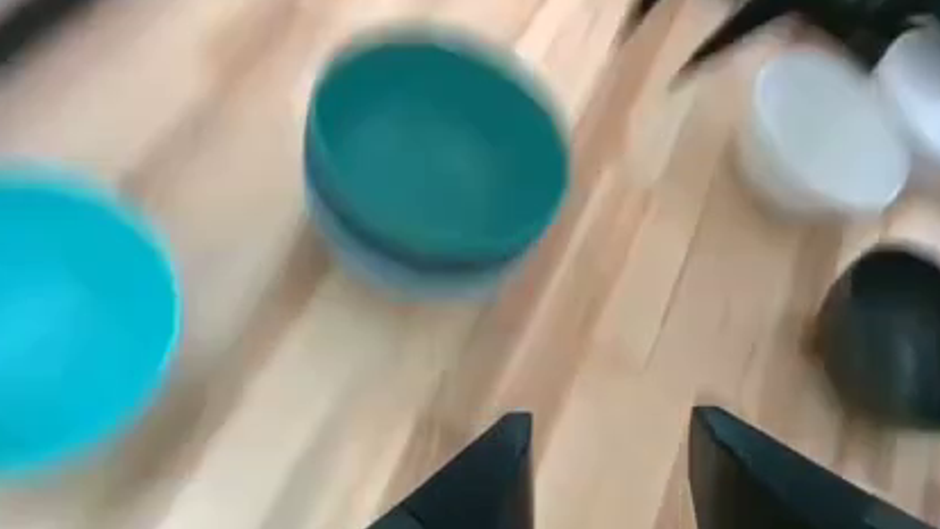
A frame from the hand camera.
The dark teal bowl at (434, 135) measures 15 centimetres across.
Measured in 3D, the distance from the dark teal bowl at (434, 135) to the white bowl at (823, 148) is 37 centimetres.
